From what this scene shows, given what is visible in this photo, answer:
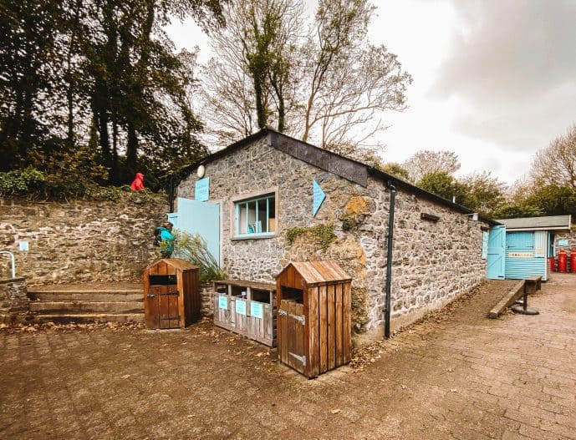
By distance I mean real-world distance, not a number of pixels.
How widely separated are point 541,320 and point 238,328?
696cm

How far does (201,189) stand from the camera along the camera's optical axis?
8.30m

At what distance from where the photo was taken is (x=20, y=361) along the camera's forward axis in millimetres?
4047

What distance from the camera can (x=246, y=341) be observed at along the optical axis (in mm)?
4980

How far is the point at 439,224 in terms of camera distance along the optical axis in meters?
6.96

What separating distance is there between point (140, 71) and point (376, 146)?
11.6 meters

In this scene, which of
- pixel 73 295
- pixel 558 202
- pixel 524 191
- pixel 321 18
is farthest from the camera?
pixel 524 191

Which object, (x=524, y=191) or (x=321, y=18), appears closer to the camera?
(x=321, y=18)

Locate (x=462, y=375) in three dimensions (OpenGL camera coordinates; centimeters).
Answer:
(245, -218, -363)

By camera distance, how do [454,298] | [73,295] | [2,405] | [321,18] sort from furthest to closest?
[321,18] > [454,298] > [73,295] > [2,405]

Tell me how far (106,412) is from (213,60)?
587 inches

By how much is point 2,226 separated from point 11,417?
6838mm

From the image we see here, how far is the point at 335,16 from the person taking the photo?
42.7 feet

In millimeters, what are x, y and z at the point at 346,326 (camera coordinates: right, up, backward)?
(911, -1654, -4023)

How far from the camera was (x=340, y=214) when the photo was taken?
4.92m

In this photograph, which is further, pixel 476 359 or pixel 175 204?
pixel 175 204

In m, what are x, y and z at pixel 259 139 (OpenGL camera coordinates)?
(-0.73, 2.06, -6.64)

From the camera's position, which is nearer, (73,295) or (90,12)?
(73,295)

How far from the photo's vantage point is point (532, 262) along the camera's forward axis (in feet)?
38.2

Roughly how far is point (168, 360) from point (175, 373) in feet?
1.71

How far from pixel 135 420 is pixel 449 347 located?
487 cm

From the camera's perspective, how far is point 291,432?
2555mm

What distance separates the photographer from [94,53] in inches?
374
